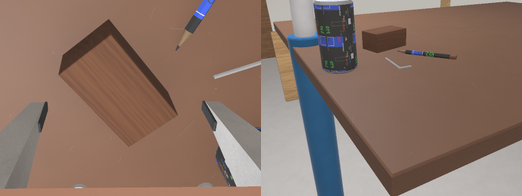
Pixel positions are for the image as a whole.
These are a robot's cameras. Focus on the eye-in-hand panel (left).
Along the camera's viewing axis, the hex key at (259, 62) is 11.9 inches out.
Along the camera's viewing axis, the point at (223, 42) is 11.5 inches out.
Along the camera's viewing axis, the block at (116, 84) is 10.0 inches out.
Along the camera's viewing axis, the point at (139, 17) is 10.7 inches out.
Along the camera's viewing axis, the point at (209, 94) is 12.6 inches out.
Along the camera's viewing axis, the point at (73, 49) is 10.7 inches out.
